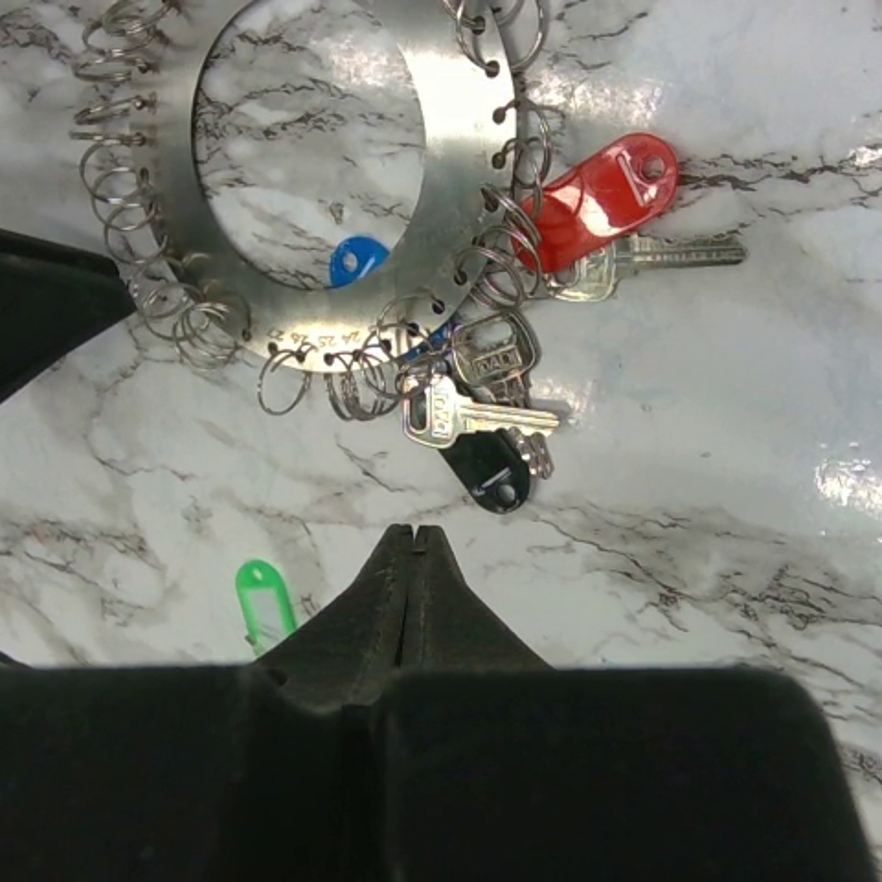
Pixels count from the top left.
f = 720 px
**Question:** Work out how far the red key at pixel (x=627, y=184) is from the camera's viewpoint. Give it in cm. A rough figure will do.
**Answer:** 19 centimeters

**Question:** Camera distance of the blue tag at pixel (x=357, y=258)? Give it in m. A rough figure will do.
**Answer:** 0.23 meters

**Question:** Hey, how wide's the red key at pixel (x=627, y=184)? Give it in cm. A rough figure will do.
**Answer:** 2 centimeters

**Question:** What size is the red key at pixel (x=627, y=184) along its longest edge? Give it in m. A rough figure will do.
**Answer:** 0.04 meters

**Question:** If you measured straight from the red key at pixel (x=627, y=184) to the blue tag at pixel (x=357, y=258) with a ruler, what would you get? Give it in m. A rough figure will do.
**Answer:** 0.09 meters

